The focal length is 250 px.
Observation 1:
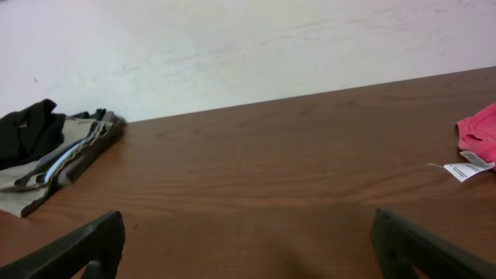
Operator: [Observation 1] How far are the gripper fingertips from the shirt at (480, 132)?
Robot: ~15.3 inches.
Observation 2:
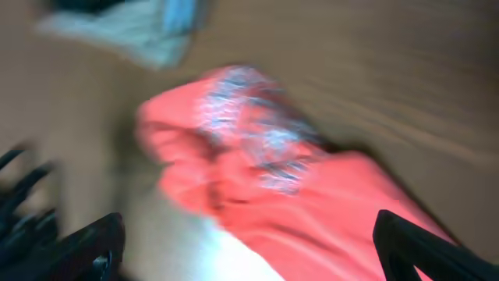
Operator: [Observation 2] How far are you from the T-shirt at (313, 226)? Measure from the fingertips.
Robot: ~11.7 inches.
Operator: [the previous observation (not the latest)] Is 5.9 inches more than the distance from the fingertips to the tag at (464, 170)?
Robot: No.
